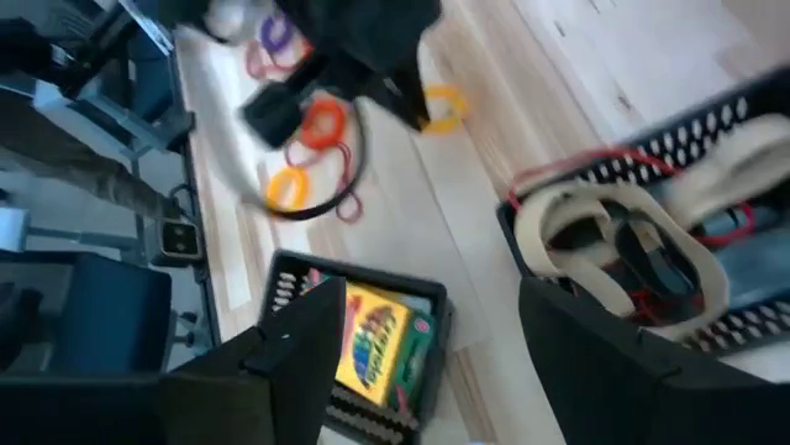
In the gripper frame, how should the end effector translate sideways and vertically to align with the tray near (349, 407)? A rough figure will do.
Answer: Left by 4 centimetres, down by 17 centimetres.
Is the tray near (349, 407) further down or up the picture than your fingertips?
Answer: Down.
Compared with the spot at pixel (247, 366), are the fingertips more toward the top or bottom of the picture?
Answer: Top.
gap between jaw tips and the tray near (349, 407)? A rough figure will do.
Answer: 22 centimetres.
